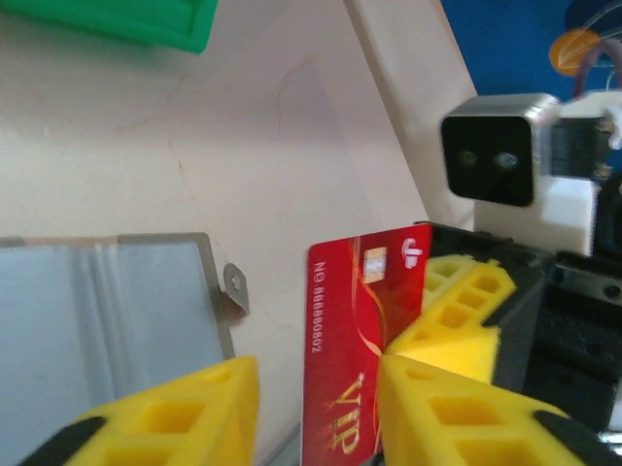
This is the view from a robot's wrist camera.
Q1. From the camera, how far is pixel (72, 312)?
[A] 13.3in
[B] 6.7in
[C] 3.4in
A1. [B] 6.7in

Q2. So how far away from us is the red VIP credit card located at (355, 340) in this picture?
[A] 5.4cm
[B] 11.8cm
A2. [B] 11.8cm

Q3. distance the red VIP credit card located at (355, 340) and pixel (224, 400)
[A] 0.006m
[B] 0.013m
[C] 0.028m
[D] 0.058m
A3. [D] 0.058m

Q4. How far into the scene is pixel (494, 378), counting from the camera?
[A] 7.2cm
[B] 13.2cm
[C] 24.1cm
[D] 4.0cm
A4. [B] 13.2cm

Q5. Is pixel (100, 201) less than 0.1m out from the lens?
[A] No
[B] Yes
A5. [A] No

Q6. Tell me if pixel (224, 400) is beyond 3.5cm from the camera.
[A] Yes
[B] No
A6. [A] Yes

